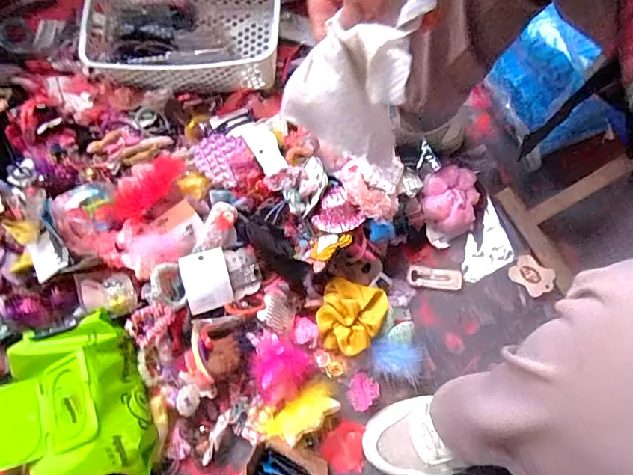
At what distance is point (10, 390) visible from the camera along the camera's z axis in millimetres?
493

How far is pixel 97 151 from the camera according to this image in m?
0.64

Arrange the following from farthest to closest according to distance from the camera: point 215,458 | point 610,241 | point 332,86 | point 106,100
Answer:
1. point 106,100
2. point 610,241
3. point 215,458
4. point 332,86

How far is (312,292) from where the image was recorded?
0.61 m

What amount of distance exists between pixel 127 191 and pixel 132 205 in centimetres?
2.4

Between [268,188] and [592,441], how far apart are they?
47.8cm

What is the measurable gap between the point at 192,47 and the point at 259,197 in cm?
29.2

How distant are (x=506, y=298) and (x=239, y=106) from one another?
0.50 meters

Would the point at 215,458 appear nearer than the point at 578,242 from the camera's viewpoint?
Yes

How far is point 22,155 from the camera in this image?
676mm

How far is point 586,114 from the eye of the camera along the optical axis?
0.59 m

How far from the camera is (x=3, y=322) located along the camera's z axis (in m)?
0.56

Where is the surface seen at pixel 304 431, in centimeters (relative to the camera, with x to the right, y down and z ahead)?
(-1.5, 23.4, 52.5)

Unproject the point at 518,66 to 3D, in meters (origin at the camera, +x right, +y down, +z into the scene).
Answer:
(0.297, -0.251, 0.640)

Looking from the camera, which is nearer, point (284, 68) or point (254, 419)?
point (254, 419)

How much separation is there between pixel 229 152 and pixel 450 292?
14.91 inches

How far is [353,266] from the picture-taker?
621 millimetres

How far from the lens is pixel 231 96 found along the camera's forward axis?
0.71 meters

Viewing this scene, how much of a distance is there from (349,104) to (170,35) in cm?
59.0

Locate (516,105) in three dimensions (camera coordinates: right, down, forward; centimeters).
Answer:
(31.3, -20.8, 68.2)

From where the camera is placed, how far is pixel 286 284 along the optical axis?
59.9 centimetres

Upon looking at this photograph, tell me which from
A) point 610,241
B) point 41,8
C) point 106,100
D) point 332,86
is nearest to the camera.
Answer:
point 332,86
